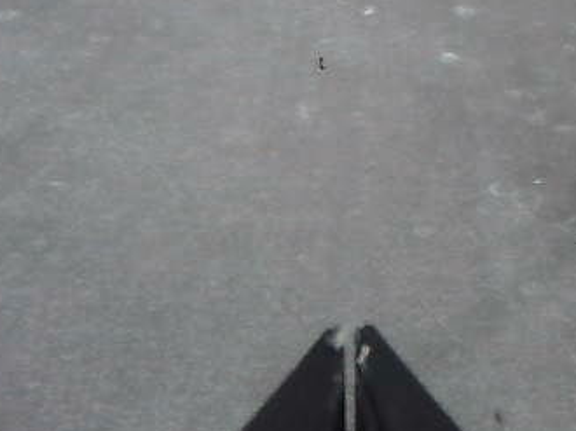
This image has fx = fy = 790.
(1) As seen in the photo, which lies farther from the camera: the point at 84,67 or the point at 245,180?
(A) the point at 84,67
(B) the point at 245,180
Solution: A
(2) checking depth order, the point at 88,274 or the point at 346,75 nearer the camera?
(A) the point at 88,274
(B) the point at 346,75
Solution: A
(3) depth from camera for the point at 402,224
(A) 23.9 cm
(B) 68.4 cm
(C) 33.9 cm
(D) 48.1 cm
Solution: C
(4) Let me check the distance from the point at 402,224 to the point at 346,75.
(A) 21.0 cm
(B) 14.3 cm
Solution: B
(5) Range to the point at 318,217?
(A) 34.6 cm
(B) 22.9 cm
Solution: A
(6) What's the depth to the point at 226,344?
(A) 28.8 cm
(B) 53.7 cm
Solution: A
